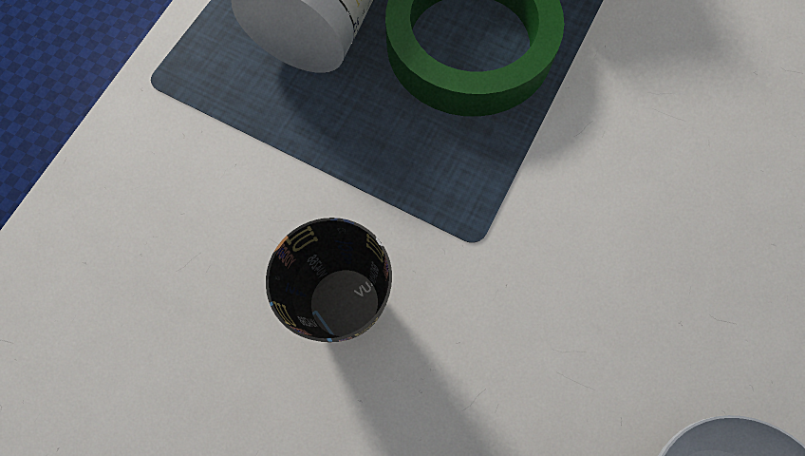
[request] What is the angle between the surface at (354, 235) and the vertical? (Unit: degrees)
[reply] 6
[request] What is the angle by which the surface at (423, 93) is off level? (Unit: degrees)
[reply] 90
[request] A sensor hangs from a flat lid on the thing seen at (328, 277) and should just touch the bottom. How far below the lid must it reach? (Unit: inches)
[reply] 2.3
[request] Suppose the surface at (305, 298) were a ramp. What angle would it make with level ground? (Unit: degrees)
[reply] 81
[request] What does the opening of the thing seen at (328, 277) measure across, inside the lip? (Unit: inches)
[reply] 2.0
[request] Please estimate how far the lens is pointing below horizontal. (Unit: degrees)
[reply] 71
